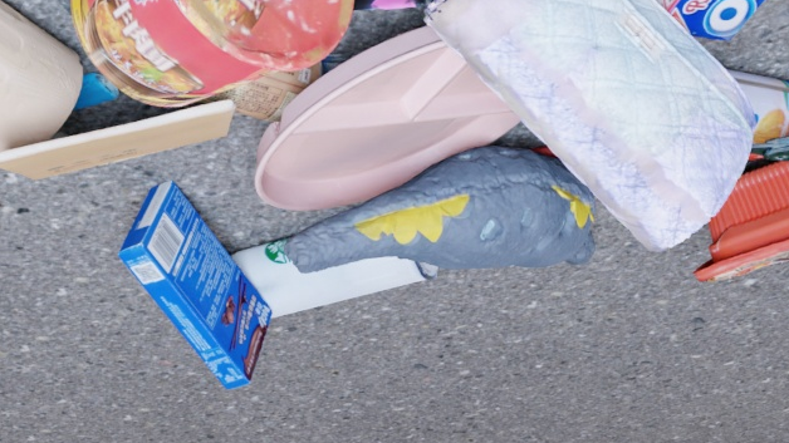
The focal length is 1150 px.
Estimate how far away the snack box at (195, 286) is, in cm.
93.3
